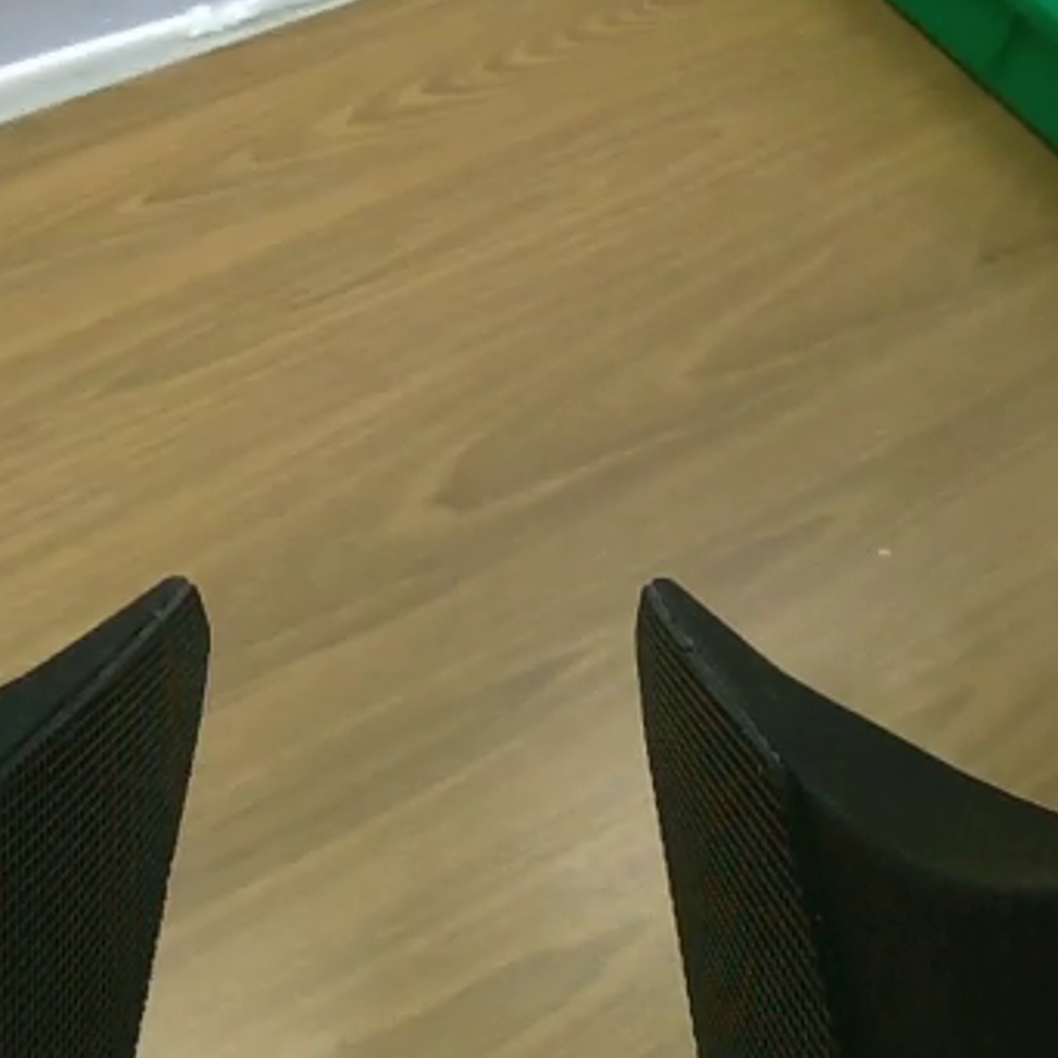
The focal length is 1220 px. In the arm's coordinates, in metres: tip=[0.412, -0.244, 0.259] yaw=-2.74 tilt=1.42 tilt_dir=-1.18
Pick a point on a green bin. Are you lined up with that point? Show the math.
Green bin: pixel (1016, 10)
Spot straight below the gripper: (410, 943)
Gap right in the picture ≈ 0.232 m
Gap up in the picture ≈ 0.334 m
Picture right, in the arm's axes = (cos(yaw), sin(yaw)) = (cos(-2.74), sin(-2.74)) = (-0.920, -0.391)
Picture up, in the arm's axes = (-sin(yaw), cos(yaw)) = (0.391, -0.920)
Move = gap right × picture right + gap up × picture up = 0.232 × (-0.920, -0.391) + 0.334 × (0.391, -0.920) = (-0.083, -0.398) m
Goal = tip + move = (0.412, -0.244) + (-0.083, -0.398) = (0.329, -0.642) m
Distance to move = √((-0.083)² + (-0.398)²) = 0.407 m
Lined up (within 0.02 m)? 0.407 ≥ 0.02, so no
